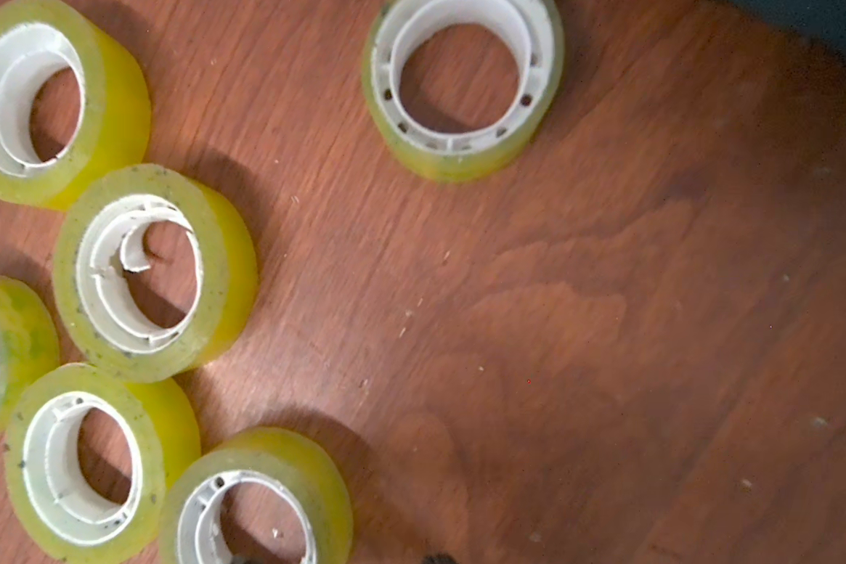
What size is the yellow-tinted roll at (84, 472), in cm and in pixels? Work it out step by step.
Physical span ≈ 4.8 cm
Edge pixels: (43, 549), (133, 382)
Apparent span = sqrt((133 - 43)^2 + (549 - 382)^2) = 190 px
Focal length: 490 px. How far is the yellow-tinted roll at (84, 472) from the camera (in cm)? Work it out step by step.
Distance = focal length * physical span / apparent span = 490 * 4.8 / 190 = 12.4 cm
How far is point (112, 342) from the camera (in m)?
0.121
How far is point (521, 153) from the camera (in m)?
0.113
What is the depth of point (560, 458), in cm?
11.5
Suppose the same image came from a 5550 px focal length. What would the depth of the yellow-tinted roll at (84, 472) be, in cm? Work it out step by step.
Distance = focal length * physical span / apparent span = 5550 * 4.8 / 190 = 140.2 cm
